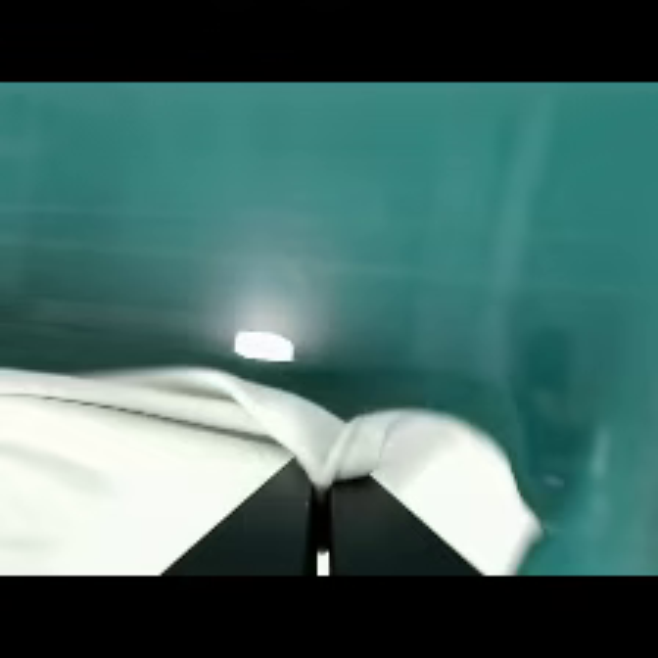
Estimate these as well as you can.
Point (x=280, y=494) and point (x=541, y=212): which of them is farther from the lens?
Point (x=541, y=212)
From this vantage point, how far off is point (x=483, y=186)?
31 cm
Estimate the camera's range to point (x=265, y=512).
13 cm
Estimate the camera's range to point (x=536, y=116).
31 cm
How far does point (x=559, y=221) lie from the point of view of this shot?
30 cm
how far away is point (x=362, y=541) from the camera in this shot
11 cm
